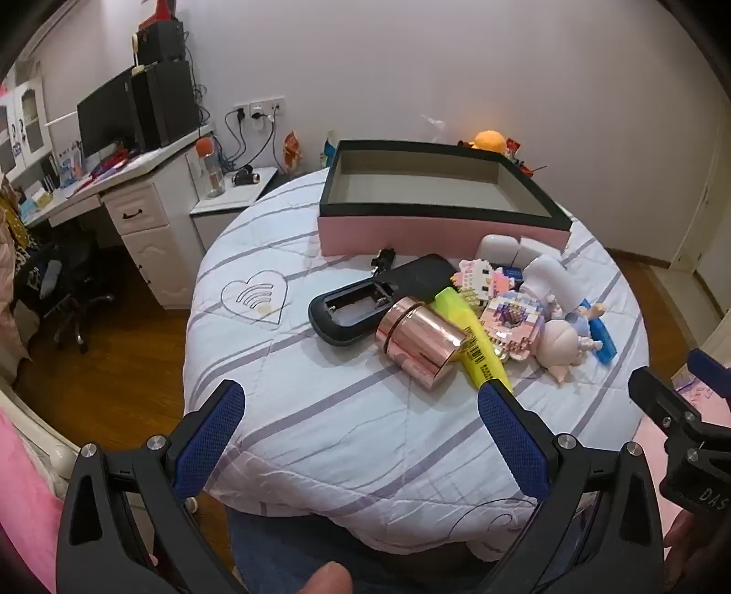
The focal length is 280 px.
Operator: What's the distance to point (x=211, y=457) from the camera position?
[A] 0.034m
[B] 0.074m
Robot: [B] 0.074m
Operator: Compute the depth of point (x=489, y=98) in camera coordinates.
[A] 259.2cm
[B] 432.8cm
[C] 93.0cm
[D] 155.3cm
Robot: [C] 93.0cm
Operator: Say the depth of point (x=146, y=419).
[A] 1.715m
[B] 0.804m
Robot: [B] 0.804m
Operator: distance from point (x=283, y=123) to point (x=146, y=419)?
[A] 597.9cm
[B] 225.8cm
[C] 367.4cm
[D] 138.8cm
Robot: [D] 138.8cm
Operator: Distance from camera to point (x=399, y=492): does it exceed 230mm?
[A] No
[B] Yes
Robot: [A] No
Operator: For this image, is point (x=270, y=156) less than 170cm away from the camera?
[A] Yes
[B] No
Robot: [A] Yes
